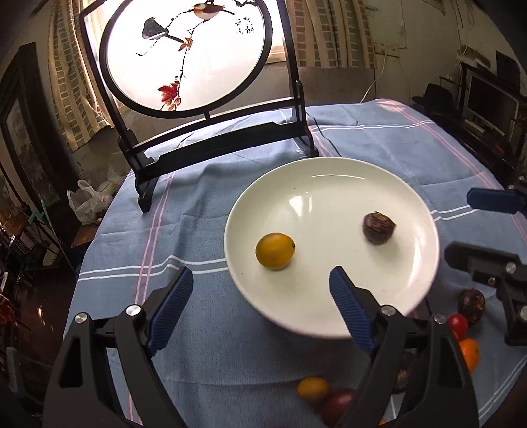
Prompt: quick check: the dark wrinkled fruit at x=377, y=226 or the white plate at x=317, y=201 closer to cam?
Response: dark wrinkled fruit

Prompt: how wide would u say the small yellow fruit at x=275, y=249 is
Use centimeters.
Response: 3.7

